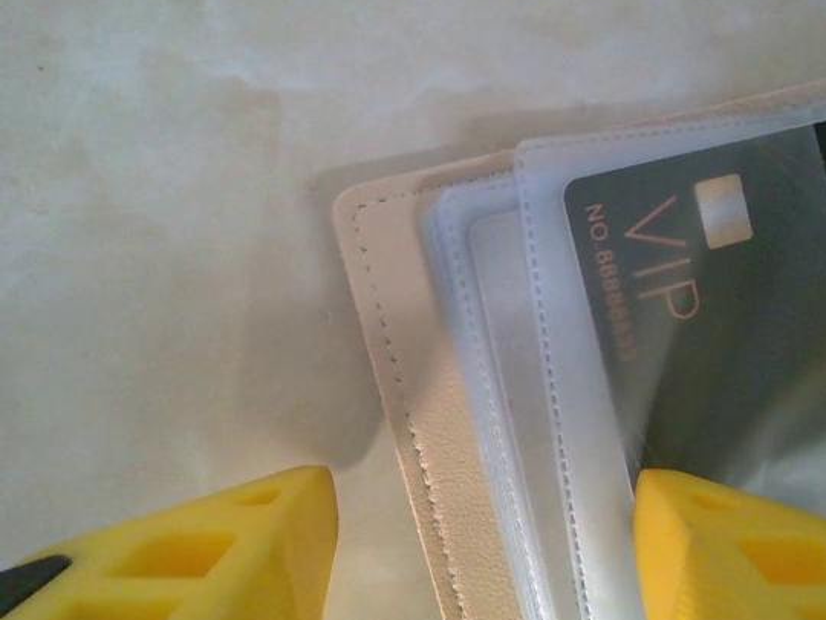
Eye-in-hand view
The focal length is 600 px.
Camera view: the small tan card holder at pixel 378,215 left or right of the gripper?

Left, I think.

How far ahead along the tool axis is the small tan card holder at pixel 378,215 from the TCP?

Approximately 27 mm.

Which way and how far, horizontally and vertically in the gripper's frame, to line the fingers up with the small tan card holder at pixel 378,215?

It's 18 mm to the left and 37 mm up.

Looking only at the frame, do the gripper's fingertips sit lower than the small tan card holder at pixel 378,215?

Yes.

